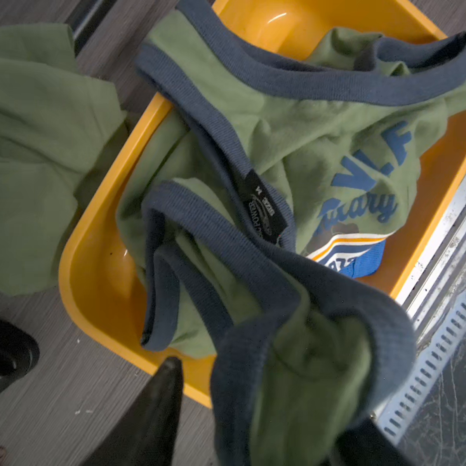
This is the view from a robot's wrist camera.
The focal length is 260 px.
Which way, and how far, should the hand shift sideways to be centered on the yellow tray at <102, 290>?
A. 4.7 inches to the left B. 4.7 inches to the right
A. 4.7 inches to the left
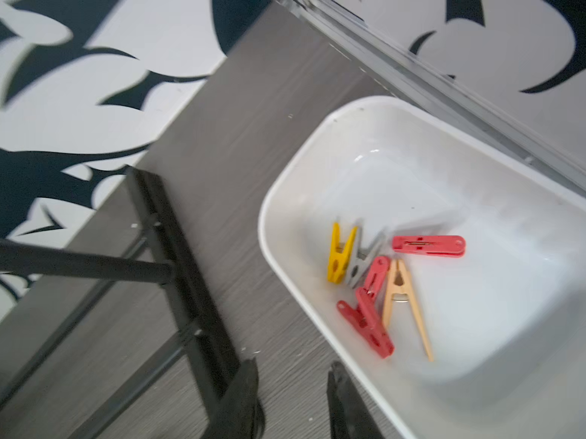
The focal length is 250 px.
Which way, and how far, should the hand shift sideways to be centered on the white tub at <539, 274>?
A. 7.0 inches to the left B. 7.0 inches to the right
B. 7.0 inches to the right
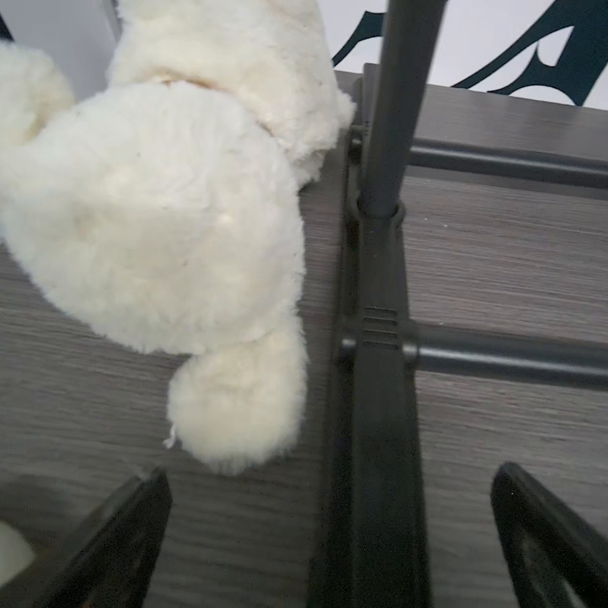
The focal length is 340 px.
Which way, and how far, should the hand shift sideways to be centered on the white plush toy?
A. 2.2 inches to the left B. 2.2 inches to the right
A. 2.2 inches to the left
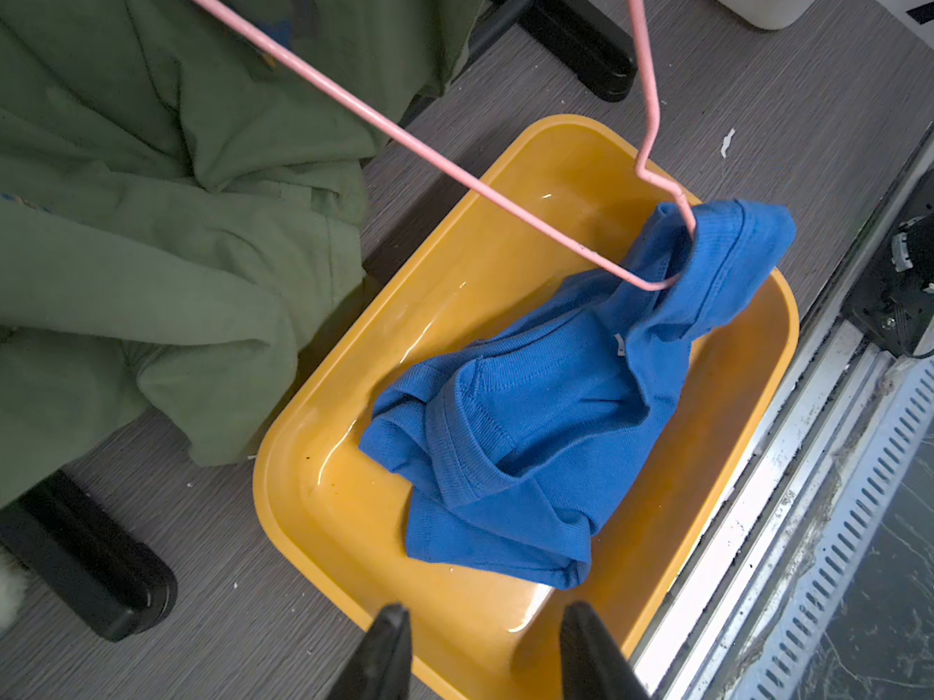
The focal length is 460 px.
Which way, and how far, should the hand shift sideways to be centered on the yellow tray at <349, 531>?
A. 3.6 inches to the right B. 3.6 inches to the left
B. 3.6 inches to the left
